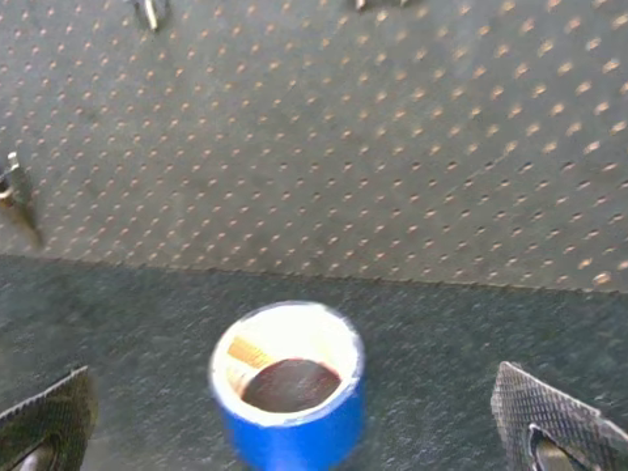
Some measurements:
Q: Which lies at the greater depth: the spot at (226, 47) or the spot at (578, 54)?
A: As for the spot at (226, 47) and the spot at (578, 54), the farther away is the spot at (226, 47).
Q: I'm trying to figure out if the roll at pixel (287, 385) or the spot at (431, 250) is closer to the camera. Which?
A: For the roll at pixel (287, 385) versus the spot at (431, 250), closer to the camera is the roll at pixel (287, 385).
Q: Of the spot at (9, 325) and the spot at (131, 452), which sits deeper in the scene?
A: Between the spot at (9, 325) and the spot at (131, 452), the greater distance from the camera belongs to the spot at (9, 325).
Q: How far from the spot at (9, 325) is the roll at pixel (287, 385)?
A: The segment joining the roll at pixel (287, 385) and the spot at (9, 325) has a length of 26.4 cm.
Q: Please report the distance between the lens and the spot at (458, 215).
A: In camera coordinates, the spot at (458, 215) has a depth of 34.0 cm.
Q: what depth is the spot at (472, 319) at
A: The range from the camera to the spot at (472, 319) is 33.2 cm.
